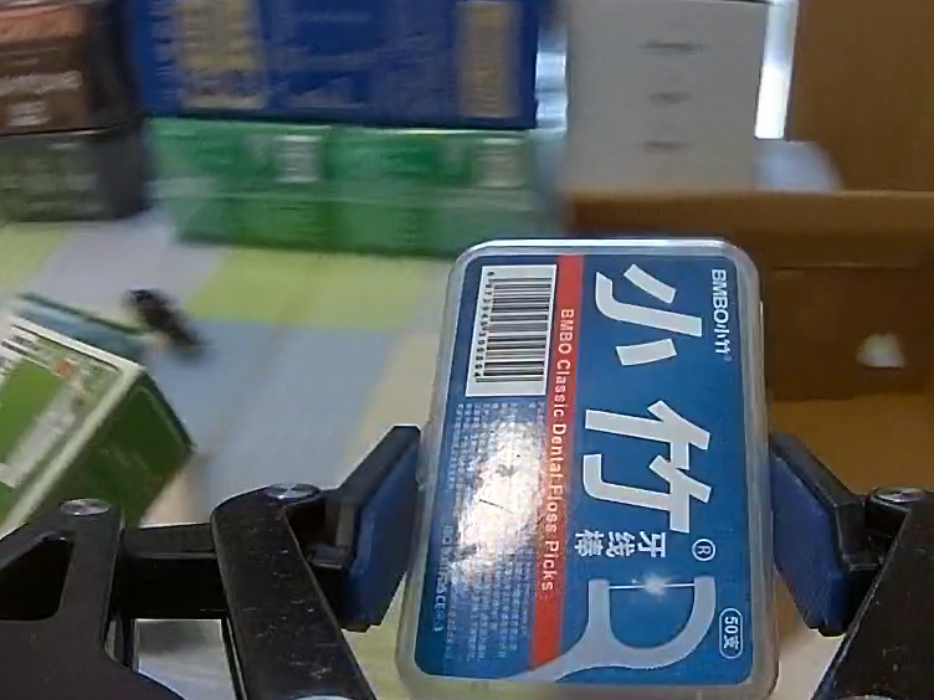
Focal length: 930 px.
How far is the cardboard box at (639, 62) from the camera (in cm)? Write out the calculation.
Physical size ≈ 11.7 cm
Edge pixels: (568, 63), (762, 61)
Size in pixels = sqrt((762 - 568)^2 + (63 - 61)^2) = 194 px
Distance = focal length * physical size / size in pixels = 930 * 11.7 / 194 = 56.1 cm
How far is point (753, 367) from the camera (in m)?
0.134
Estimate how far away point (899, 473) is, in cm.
45.2
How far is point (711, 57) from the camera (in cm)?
55.1
